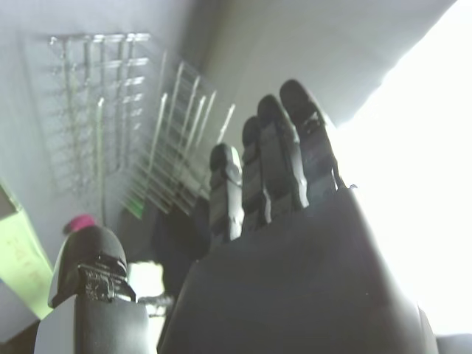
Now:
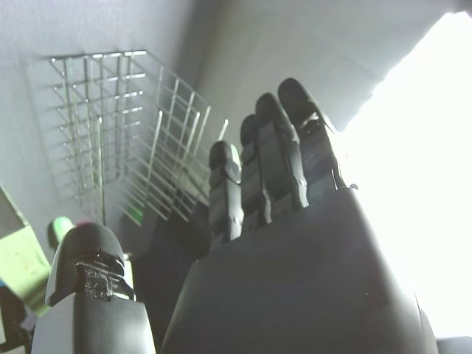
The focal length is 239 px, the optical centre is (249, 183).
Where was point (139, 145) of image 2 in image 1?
[140, 135]
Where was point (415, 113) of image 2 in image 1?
[426, 102]
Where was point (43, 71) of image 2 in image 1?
[41, 51]
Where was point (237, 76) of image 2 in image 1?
[242, 63]
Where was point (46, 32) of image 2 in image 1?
[45, 9]
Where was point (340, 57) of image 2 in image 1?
[350, 43]
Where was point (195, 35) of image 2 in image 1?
[199, 19]
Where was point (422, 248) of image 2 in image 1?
[428, 240]
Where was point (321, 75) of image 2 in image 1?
[330, 62]
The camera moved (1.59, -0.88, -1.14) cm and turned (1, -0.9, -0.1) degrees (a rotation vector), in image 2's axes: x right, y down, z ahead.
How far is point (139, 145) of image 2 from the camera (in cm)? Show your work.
In image 1: (140, 135)
Lens distortion: small
With the camera's turn undone = (140, 135) rotated by (-1, 0.9, 0.1) degrees = (145, 139)
Disparity in x = 145 - 139 = 6 px, too small to triangulate
Estimated depth ~ 46.6 cm
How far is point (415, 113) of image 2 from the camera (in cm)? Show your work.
In image 1: (426, 102)
Lens distortion: small
With the camera's turn undone = (426, 102) rotated by (-1, 0.9, 0.1) degrees = (431, 106)
Disparity in x = 431 - 415 = 16 px
Pixels from centre = 431 - 249 = 182 px
Depth = (focal length * move right - pixels from centre * move ahead) / disparity = (239 * 1.59 - 182 * (-1.14)) / 16 = (380.01 - (-207.48)) / 16 = 587.49 / 16 = 36.7 cm
